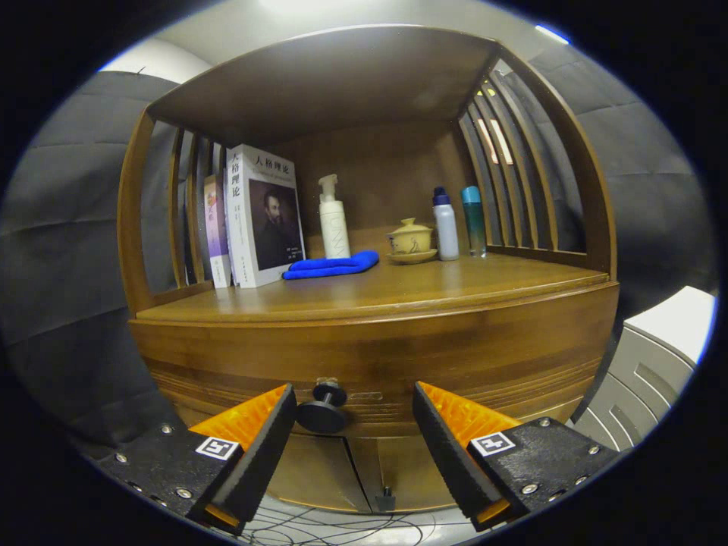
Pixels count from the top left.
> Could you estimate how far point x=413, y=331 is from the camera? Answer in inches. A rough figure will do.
6 inches
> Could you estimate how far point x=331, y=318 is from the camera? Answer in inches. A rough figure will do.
7 inches
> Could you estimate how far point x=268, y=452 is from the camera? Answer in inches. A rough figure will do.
3 inches
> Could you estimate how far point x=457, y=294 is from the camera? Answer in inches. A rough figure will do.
7 inches
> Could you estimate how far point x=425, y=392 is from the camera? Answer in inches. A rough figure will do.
5 inches
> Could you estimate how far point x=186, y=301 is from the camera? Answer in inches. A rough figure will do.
11 inches
